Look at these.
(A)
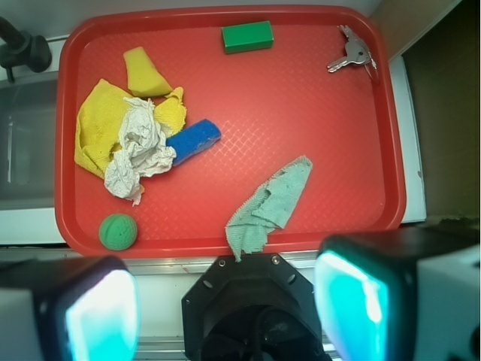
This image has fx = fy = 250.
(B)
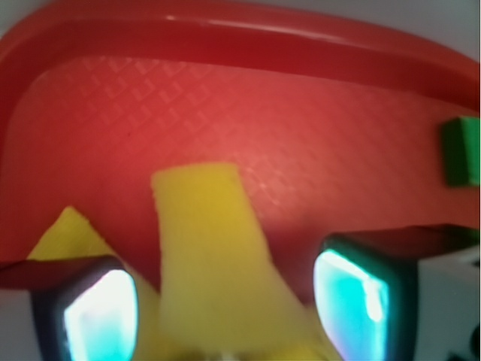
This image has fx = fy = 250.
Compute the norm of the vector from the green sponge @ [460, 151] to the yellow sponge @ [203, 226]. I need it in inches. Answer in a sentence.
The green sponge @ [460, 151] and the yellow sponge @ [203, 226] sit about 4.7 inches from each other.

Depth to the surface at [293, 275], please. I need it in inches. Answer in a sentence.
Seen from the camera, the surface at [293, 275] lies at a depth of 4.2 inches.

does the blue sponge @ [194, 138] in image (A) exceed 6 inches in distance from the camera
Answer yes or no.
yes

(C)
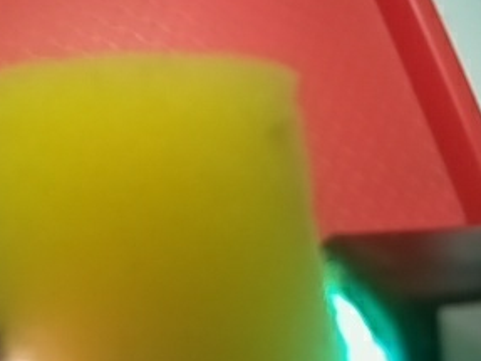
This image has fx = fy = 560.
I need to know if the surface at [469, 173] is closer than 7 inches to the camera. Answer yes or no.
no

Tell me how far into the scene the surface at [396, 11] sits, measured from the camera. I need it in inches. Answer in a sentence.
The camera is separated from the surface at [396, 11] by 10.1 inches.

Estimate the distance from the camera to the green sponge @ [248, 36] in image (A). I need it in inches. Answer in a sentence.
In camera coordinates, the green sponge @ [248, 36] in image (A) has a depth of 12.2 inches.

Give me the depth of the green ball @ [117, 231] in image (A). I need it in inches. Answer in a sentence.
From where the picture was taken, the green ball @ [117, 231] in image (A) is about 10.7 inches away.

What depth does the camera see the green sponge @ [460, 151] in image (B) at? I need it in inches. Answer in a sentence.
The z-distance from the camera to the green sponge @ [460, 151] in image (B) is 4.0 inches.

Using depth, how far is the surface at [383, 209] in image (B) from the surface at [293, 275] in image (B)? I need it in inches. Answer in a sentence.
In the real scene, the surface at [383, 209] in image (B) and the surface at [293, 275] in image (B) are separated by 2.0 inches, point to point.

